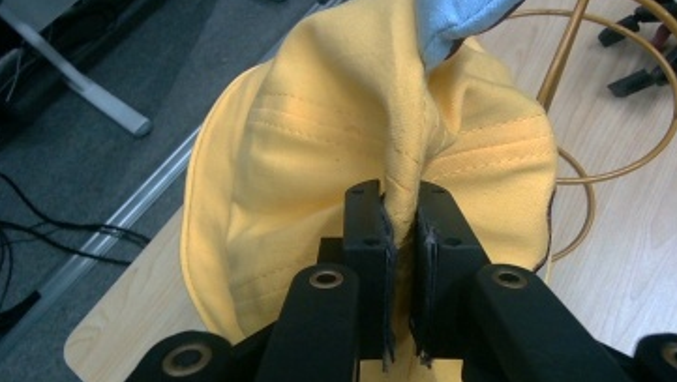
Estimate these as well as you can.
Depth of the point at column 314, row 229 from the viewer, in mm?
Roughly 130mm.

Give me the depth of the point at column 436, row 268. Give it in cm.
7.9cm.

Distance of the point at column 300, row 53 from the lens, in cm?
Its depth is about 14.0cm.

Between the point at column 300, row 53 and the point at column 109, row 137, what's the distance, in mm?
Approximately 1535mm.

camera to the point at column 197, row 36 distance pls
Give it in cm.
About 161.3cm.

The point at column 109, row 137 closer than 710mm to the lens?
No

